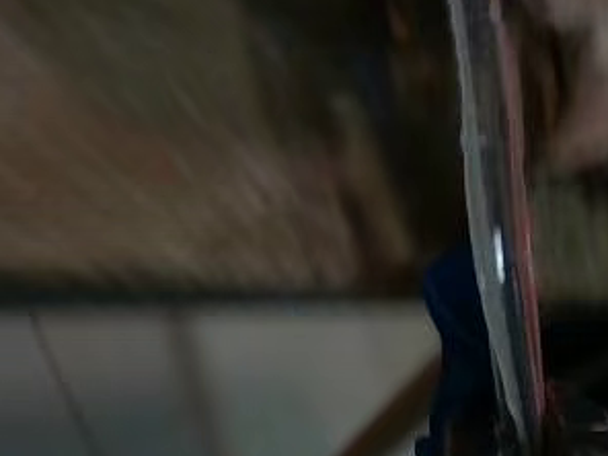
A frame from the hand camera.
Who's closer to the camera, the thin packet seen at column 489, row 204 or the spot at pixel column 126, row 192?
The thin packet seen at column 489, row 204, it seems.
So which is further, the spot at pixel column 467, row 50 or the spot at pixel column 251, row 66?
The spot at pixel column 251, row 66, I'd say.
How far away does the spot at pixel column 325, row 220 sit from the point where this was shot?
The camera is 148 mm from the spot at pixel column 325, row 220.
